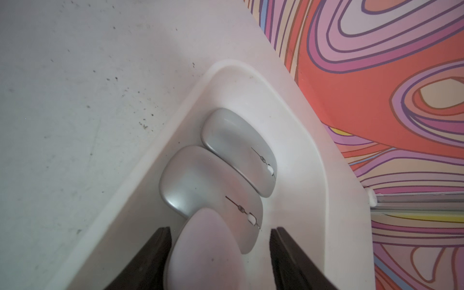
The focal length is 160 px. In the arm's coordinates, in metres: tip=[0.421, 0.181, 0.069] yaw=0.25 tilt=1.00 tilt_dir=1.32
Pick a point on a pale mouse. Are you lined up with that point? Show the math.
Pale mouse: pixel (203, 251)
Where the gripper would land if it went straight down: (184, 229)
Offset right in the picture ≈ -0.016 m, ignoring height (the point only appears right of the landing spot because of the viewpoint)
Offset up in the picture ≈ -0.005 m
Picture right, in the arm's axes = (cos(yaw), sin(yaw)) = (cos(0.25), sin(0.25)) = (0.969, 0.247)
Picture up, in the arm's axes = (-sin(yaw), cos(yaw)) = (-0.247, 0.969)
Move = offset right × picture right + offset up × picture up = -0.016 × (0.969, 0.247) + (-0.005) × (-0.247, 0.969) = (-0.014, -0.009) m
Target = tip + move = (0.421, 0.181) + (-0.014, -0.009) = (0.407, 0.172) m
Distance to move = √((-0.014)² + (-0.009)²) = 0.017 m
Lined up (within 0.02 m)? 0.017 < 0.02, so yes
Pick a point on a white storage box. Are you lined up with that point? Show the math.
White storage box: pixel (225, 72)
Where the gripper would land if it went straight down: (184, 229)
Offset right in the picture ≈ 0.001 m
Offset up in the picture ≈ 0.116 m
Picture right, in the arm's axes = (cos(yaw), sin(yaw)) = (cos(0.25), sin(0.25)) = (0.969, 0.247)
Picture up, in the arm's axes = (-sin(yaw), cos(yaw)) = (-0.247, 0.969)
Move = offset right × picture right + offset up × picture up = 0.001 × (0.969, 0.247) + 0.116 × (-0.247, 0.969) = (-0.028, 0.113) m
Target = tip + move = (0.421, 0.181) + (-0.028, 0.113) = (0.393, 0.294) m
Distance to move = √((-0.028)² + 0.113²) = 0.116 m
Lined up (within 0.02 m)? 0.116 ≥ 0.02, so no
